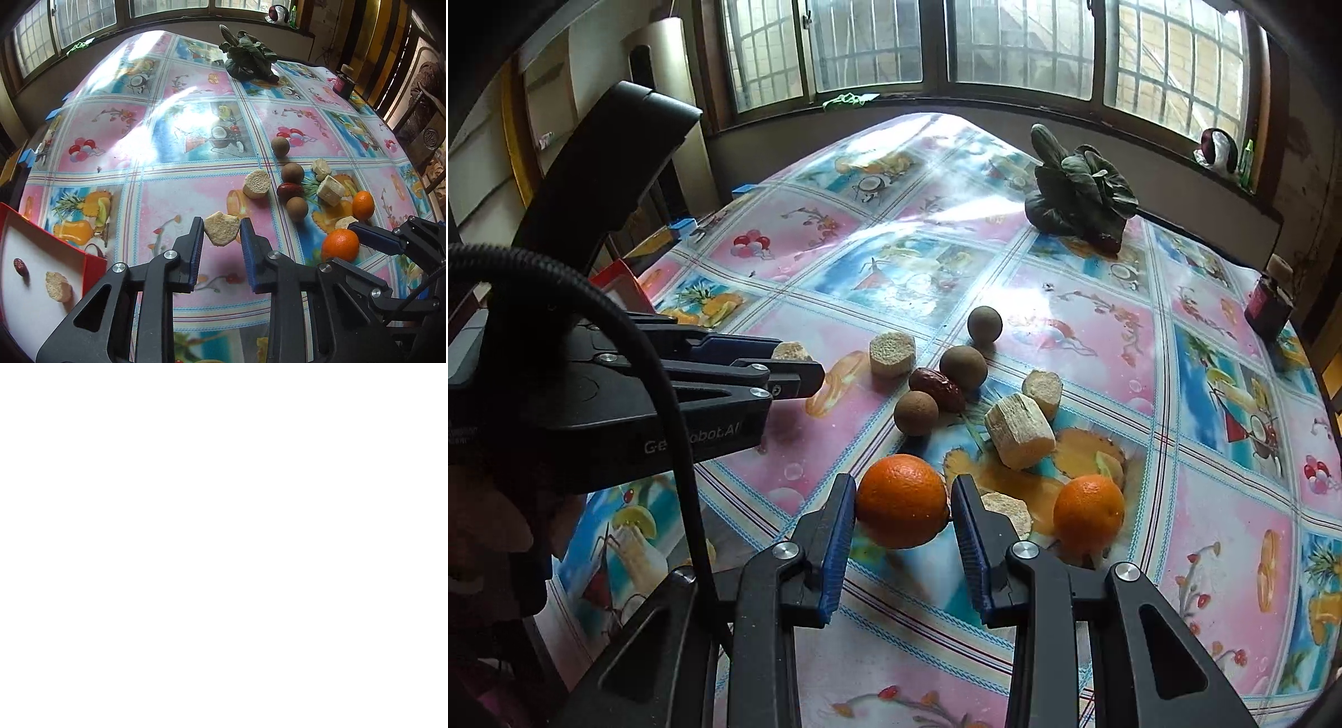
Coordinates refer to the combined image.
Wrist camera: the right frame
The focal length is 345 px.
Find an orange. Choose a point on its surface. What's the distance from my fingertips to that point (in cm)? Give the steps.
Where the fingertips would meet: at (900, 492), depth ≈ 12.9 cm
Orange: at (902, 508), depth ≈ 11.1 cm
Forward = object depth - fingertip depth = 11.1 - 12.9 = -1.8 cm
Right of the fingertips ≈ 0.0 cm
Down from the fingertips ≈ 0.0 cm
Straight-line distance = √(forward² + right² + down²) = √((-1.8)² + 0.0² + 0.0²) = 1.8 cm
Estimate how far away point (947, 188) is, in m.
0.365
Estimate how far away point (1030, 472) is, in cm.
15.8
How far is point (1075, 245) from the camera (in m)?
0.307
